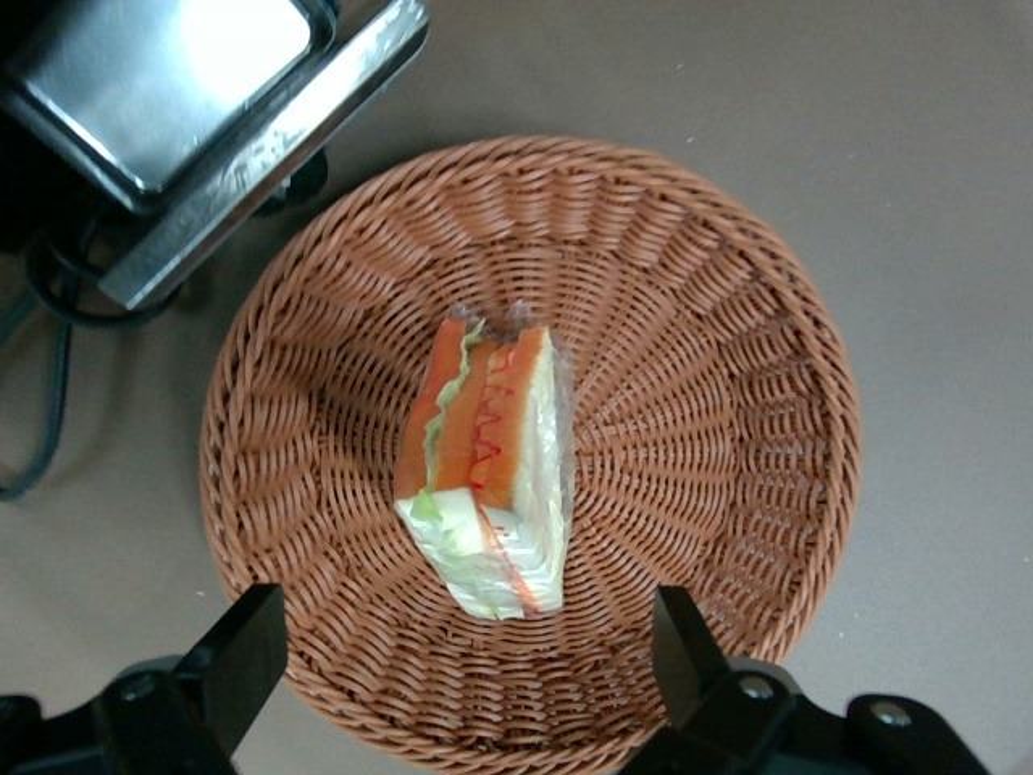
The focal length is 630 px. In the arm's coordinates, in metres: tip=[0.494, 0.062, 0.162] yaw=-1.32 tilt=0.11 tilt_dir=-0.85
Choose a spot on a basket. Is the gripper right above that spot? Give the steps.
Basket: at (709, 406)
Spot straight below the gripper: (470, 540)
Error right in the picture ≈ 0.124 m
Error up in the picture ≈ 0.028 m
Picture right, in the arm's axes = (cos(yaw), sin(yaw)) = (cos(-1.32), sin(-1.32)) = (0.248, -0.969)
Picture up, in the arm's axes = (-sin(yaw), cos(yaw)) = (0.969, 0.248)
Move = error right × picture right + error up × picture up = 0.124 × (0.248, -0.969) + 0.028 × (0.969, 0.248) = (0.058, -0.113) m
Target = tip + move = (0.494, 0.062) + (0.058, -0.113) = (0.552, -0.051) m
Distance to move = √(0.058² + (-0.113)²) = 0.127 m
Lined up (within 0.02 m)? 0.127 ≥ 0.02, so no
